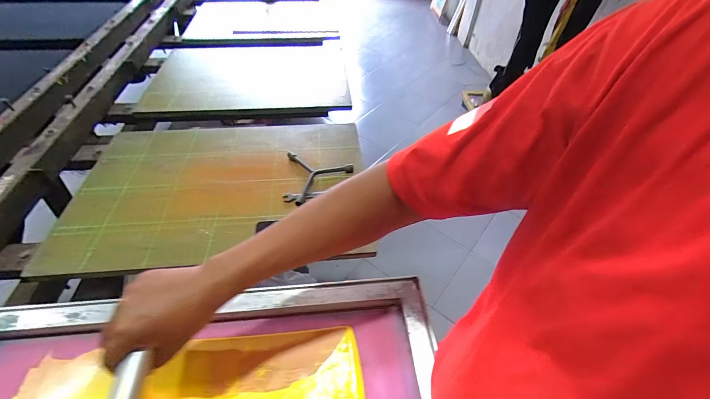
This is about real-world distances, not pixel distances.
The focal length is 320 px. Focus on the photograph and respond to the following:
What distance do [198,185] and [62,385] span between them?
0.37m

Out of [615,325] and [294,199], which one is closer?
[615,325]

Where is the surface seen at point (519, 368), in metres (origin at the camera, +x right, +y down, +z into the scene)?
(0.138, 0.142, 0.264)

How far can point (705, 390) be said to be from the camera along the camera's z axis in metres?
0.14

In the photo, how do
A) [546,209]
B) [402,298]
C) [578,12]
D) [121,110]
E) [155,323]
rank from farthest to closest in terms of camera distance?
[578,12] → [121,110] → [402,298] → [155,323] → [546,209]

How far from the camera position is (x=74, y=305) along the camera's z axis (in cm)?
46.1

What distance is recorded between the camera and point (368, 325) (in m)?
0.48

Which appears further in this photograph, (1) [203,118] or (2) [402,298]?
(1) [203,118]

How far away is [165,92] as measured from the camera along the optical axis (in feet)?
2.96

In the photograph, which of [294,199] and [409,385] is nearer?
[409,385]

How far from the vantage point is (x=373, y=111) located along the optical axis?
8.010 feet

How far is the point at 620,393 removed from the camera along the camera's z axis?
18.2cm

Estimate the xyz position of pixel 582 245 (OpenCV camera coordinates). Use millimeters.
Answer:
(161, 33, 224)

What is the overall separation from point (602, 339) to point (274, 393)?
14.93 inches

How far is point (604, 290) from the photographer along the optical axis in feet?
0.66

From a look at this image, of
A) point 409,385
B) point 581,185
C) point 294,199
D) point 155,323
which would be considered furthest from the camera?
point 294,199

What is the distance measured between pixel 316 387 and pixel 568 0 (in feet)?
6.30

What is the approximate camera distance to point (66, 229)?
23.12 inches

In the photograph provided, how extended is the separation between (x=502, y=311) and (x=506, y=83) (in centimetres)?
208.4

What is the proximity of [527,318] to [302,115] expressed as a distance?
2.559 ft

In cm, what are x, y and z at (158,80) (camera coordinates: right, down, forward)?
(-65.0, -39.4, 104.3)

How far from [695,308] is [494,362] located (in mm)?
179

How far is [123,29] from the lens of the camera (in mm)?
1140
